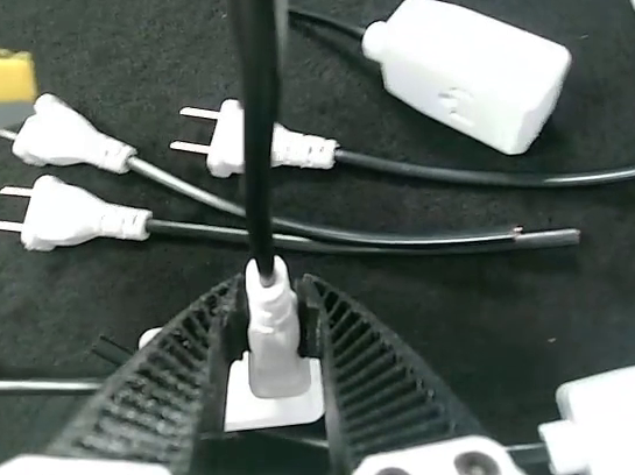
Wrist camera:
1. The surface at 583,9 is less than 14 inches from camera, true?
yes
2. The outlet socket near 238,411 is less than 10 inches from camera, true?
yes
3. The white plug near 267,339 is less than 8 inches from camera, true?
yes
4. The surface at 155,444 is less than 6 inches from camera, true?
yes
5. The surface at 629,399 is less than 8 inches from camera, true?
yes
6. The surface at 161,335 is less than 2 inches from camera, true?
no
